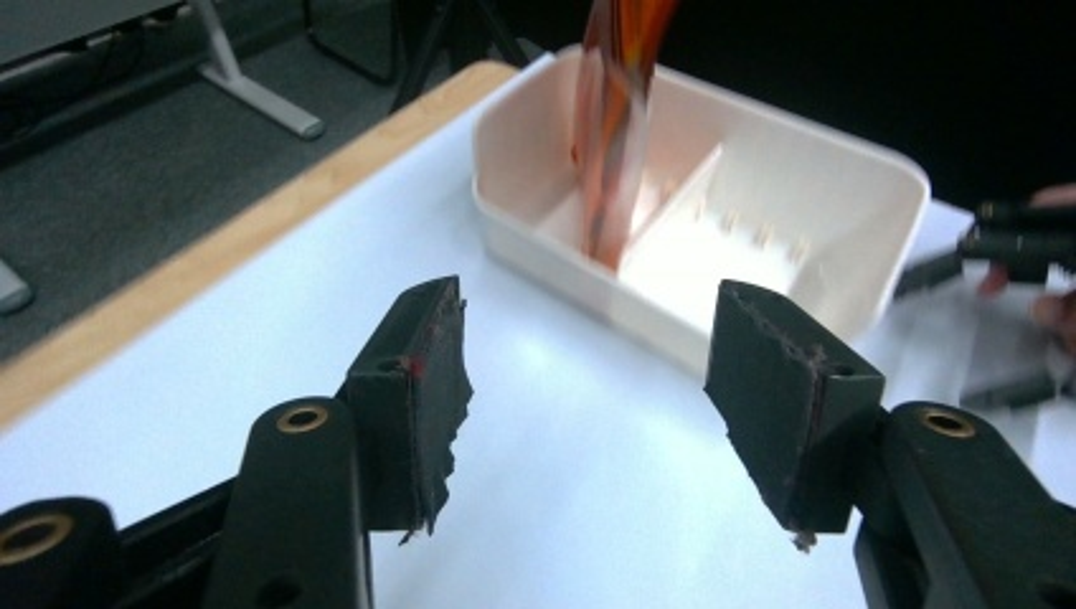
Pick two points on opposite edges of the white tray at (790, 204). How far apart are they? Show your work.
Physical size ~ 24.1 cm
Edges: (474, 144), (889, 296)
Size in pixels = sqrt((889 - 474)**2 + (296 - 144)**2) = 442 px
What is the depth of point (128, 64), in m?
1.648
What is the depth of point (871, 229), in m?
0.333
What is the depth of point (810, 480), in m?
0.077
